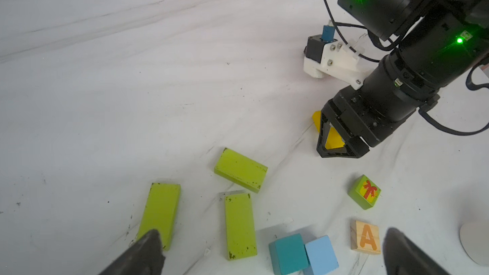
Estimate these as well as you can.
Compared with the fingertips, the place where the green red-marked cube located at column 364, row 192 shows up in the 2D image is higher.
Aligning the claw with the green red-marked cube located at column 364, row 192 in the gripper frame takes 12.1 cm to the right and 13.0 cm down.
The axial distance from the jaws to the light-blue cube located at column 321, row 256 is 8.6 cm.
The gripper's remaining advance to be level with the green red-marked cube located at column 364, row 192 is 15.8 cm.
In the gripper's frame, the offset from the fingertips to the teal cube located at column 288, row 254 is 1.6 cm to the right, 13.3 cm down and 8.3 cm forward.
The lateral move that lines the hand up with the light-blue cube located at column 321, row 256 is 5.1 cm to the right.
